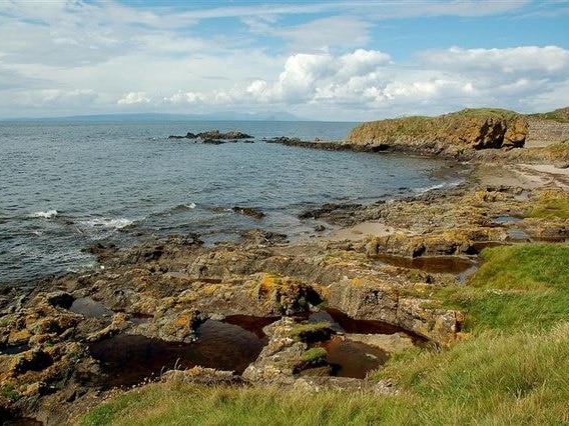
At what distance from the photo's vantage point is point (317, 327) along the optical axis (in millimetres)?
20899

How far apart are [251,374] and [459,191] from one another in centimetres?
5272

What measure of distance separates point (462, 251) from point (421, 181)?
47.4 meters

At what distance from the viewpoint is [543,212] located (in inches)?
1711

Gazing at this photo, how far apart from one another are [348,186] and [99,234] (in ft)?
139

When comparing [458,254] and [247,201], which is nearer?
[458,254]

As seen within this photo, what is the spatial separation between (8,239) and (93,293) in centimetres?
1891

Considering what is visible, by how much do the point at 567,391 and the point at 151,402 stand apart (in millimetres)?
11553

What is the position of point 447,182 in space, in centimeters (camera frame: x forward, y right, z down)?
(7591, 2776, -520)

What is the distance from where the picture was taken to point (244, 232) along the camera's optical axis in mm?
44676

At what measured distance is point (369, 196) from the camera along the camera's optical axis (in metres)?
66.8

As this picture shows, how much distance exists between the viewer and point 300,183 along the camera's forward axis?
77.3 meters

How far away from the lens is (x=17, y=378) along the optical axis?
59.7 feet

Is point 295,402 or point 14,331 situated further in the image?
point 14,331

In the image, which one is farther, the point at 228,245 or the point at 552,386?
the point at 228,245

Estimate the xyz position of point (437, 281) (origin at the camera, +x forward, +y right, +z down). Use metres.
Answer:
(26.66, 9.14, 4.10)

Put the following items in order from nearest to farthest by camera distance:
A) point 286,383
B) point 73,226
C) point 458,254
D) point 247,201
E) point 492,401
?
point 492,401
point 286,383
point 458,254
point 73,226
point 247,201

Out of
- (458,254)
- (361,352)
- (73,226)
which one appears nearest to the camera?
(361,352)

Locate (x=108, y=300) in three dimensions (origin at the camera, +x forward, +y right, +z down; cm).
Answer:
(2743, -1055, 527)

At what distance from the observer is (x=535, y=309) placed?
1757cm

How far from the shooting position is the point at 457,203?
52444mm

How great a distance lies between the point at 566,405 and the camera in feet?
23.1

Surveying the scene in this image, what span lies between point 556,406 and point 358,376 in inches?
452
